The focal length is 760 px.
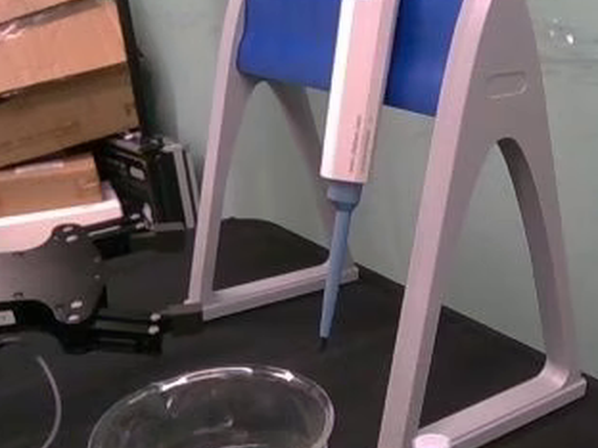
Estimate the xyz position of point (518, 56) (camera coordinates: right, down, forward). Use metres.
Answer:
(0.114, -0.087, 0.391)

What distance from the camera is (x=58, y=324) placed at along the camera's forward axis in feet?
1.403

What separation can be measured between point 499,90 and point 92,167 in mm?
1510

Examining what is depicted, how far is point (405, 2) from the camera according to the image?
0.438 metres

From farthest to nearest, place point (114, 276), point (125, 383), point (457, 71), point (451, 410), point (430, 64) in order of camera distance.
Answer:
point (114, 276)
point (125, 383)
point (451, 410)
point (430, 64)
point (457, 71)

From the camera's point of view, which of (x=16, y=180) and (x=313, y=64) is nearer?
(x=313, y=64)

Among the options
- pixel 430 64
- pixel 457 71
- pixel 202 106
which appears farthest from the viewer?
pixel 202 106

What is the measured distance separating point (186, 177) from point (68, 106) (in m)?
0.309

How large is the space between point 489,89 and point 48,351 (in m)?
0.424

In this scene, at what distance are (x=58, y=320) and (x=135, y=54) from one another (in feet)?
2.834

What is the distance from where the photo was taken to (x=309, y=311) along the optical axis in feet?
2.185

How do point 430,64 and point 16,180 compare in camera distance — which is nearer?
point 430,64

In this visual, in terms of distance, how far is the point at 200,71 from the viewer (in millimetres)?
1669

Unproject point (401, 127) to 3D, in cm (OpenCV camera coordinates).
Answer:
(14.6, -13.6, 108.2)

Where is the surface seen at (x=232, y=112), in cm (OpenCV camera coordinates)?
(-5.0, -8.7, 62.9)

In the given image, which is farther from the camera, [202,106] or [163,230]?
[202,106]

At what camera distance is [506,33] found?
1.258 feet

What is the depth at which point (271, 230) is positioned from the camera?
878 millimetres

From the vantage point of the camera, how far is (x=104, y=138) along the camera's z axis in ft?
6.265

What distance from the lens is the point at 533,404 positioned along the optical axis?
0.470 m

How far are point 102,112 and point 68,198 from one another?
22.0 centimetres

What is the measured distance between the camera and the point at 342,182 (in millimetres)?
451

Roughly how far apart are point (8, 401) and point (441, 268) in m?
0.341
